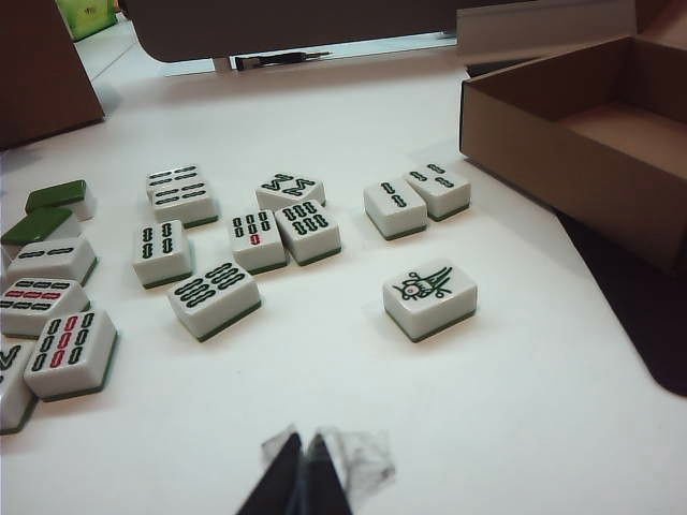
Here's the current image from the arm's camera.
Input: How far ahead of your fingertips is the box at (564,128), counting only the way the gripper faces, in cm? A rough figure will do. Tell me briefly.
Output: Along the tool axis, the box at (564,128) sits beyond the tool tip by 24 cm.
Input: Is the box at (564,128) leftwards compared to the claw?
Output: No
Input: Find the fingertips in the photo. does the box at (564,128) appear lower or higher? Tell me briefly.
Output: The box at (564,128) is higher in the photo.
